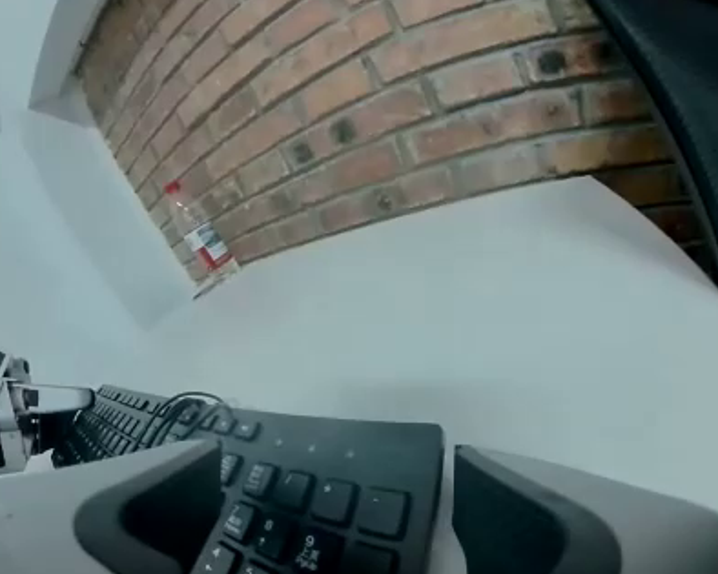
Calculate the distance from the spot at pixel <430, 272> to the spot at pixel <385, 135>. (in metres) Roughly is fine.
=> 0.24 m
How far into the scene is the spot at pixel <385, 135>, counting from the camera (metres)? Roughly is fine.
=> 0.37 m
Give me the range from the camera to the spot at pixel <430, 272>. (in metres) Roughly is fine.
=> 0.25 m
